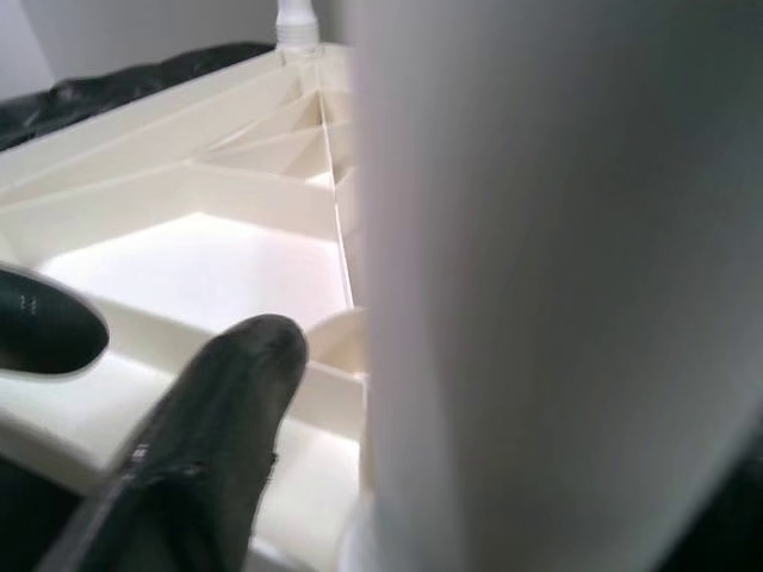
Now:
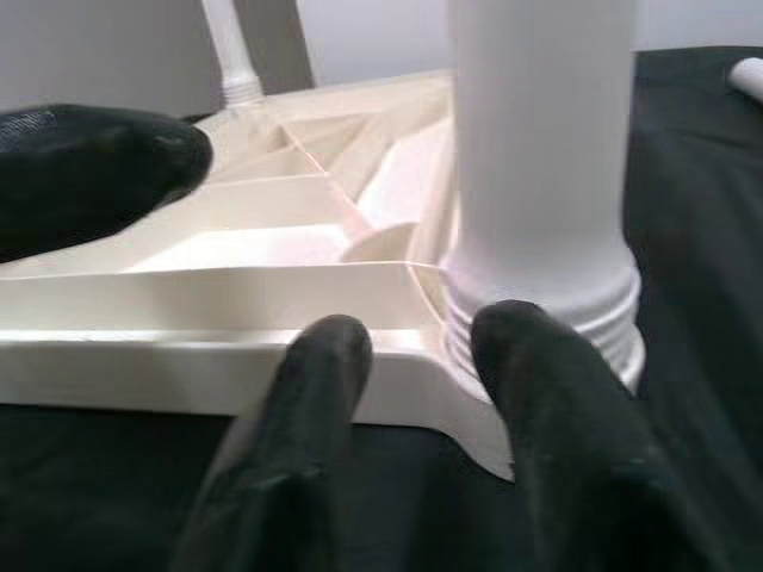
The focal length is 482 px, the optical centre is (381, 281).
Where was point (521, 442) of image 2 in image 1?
on the gripper
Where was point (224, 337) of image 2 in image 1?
hidden
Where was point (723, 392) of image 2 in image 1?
out of view
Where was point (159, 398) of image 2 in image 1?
[64, 477]
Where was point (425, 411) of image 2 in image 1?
out of view
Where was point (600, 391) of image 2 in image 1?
on the gripper
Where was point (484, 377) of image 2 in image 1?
on the gripper
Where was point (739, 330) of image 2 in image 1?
out of view
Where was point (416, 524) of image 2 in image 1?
out of view
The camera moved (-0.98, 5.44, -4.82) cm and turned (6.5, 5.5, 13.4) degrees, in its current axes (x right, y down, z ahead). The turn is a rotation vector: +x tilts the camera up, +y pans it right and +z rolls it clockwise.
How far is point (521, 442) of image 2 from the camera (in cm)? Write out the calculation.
In image 1: it moves with the camera, so can't triangulate
Depth ≈ 7.0 cm
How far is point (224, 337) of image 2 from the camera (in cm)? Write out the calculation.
In image 1: hidden, so can't triangulate
Depth ≈ 17.9 cm
